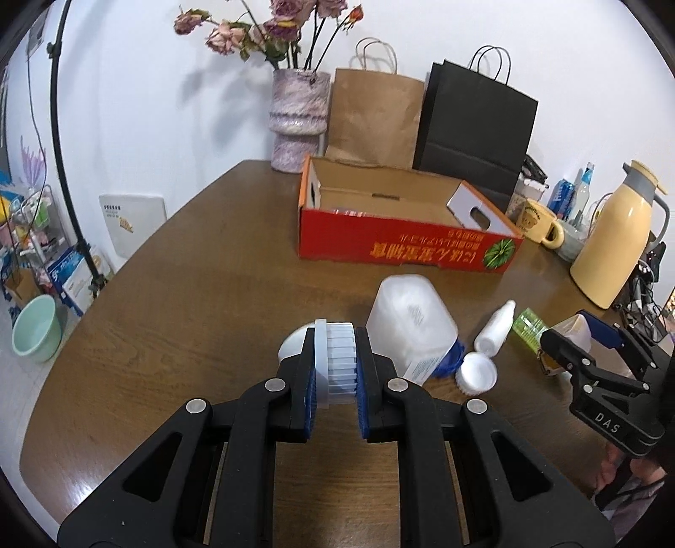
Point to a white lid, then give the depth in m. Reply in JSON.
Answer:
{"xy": [477, 373], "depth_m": 0.191}

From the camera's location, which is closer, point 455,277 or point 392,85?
point 455,277

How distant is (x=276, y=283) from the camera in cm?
27.5

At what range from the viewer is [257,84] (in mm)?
510

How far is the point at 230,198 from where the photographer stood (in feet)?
1.38

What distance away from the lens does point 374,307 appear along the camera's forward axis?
0.18m

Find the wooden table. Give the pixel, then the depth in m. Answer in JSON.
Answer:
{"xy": [203, 304], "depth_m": 0.236}

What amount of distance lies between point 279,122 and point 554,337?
0.55m

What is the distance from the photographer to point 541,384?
19.6 cm

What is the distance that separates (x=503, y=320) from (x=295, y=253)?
25.6cm

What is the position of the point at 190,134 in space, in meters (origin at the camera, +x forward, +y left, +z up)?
(0.593, 0.416, 0.383)

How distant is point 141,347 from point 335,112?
0.56 m

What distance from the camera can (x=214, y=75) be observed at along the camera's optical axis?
48.8 centimetres

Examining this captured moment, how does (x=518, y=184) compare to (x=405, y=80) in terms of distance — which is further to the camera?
(x=518, y=184)

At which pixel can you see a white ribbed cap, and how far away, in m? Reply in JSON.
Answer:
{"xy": [336, 358], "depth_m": 0.095}

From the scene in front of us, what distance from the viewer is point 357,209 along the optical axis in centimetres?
43.7

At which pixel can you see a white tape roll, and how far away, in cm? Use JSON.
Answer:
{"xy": [293, 342], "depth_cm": 17.3}

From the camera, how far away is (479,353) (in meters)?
0.22

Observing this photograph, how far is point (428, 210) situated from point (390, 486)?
470 millimetres

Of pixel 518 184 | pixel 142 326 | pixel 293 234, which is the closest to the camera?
pixel 142 326

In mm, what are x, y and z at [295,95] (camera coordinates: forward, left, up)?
(427, 79, 337)
